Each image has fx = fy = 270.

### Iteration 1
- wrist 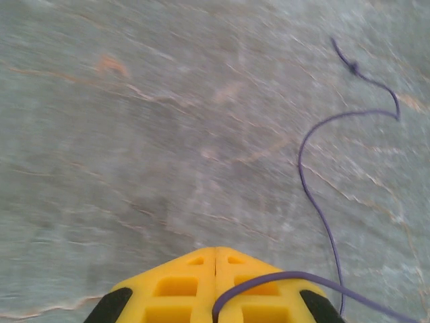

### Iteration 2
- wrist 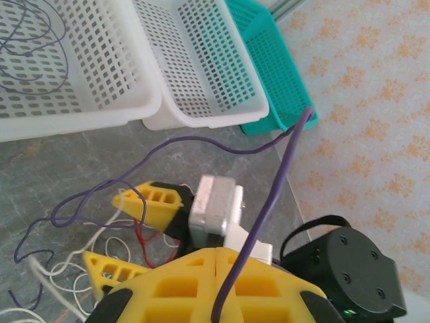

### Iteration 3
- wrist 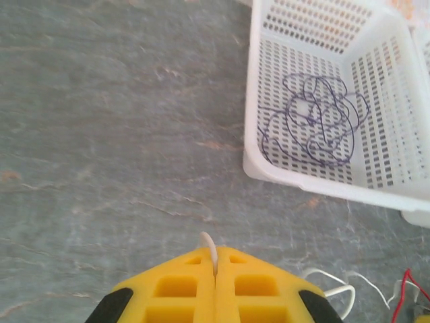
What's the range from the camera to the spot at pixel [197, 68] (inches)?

16.1 in

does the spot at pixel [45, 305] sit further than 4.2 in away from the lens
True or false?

True

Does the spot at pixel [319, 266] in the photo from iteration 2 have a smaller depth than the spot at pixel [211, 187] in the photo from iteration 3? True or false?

True

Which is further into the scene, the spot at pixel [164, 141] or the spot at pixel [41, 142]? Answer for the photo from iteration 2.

The spot at pixel [164, 141]

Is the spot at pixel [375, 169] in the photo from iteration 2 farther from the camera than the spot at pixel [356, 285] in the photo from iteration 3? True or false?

True

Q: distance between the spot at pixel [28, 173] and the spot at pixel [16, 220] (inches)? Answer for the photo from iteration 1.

1.0 in

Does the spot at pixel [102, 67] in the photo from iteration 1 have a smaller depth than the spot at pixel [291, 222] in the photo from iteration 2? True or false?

True

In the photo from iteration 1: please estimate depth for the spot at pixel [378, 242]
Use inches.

7.4 in

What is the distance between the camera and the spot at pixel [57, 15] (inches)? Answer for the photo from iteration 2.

13.8 in

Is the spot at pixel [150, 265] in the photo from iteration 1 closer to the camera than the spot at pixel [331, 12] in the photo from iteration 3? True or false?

True

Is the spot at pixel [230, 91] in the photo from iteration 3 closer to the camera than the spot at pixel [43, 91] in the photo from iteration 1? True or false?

False

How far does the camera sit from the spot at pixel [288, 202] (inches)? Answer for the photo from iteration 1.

6.9 in

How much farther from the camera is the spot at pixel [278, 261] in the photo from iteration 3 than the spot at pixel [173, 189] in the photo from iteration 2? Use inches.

3.6 in

